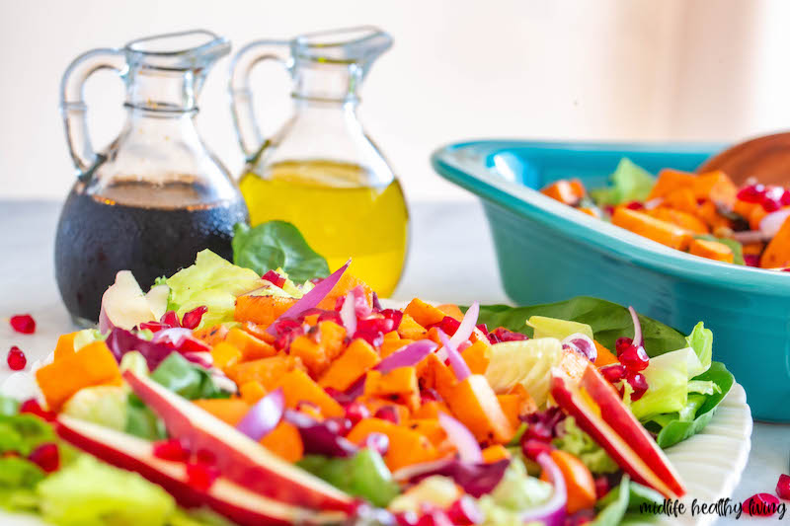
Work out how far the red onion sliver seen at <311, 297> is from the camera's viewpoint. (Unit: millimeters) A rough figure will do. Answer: 501
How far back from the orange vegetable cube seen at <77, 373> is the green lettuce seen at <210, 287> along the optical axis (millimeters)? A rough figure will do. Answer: 127
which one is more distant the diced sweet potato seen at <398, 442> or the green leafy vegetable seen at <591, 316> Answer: green leafy vegetable
